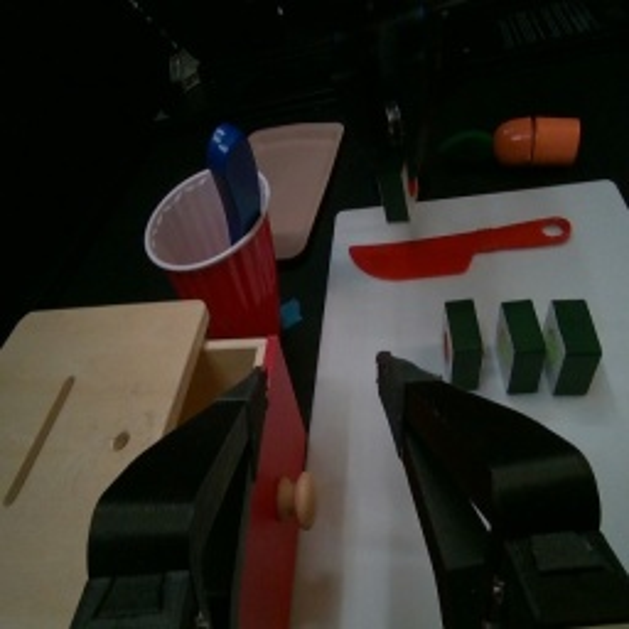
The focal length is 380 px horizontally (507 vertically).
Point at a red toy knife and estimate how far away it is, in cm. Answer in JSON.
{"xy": [455, 246], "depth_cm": 33.9}
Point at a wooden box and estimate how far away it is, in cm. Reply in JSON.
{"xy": [99, 406], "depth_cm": 20.1}
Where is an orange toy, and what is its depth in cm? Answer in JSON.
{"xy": [534, 136], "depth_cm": 35.9}
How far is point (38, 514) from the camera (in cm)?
17.5
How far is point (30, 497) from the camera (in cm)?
18.1
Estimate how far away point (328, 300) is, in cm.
34.4
